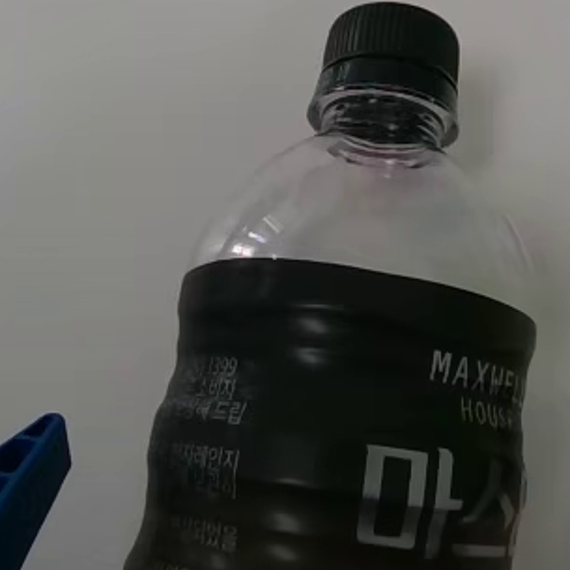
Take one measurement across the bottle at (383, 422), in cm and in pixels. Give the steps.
Physical size ~ 6.2 cm
Edges: (163, 401), (522, 436)
Size in pixels = sqrt((522 - 163)**2 + (436 - 401)**2) = 361 px
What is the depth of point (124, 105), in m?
0.213
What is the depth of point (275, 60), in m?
0.210
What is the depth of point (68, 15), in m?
0.227
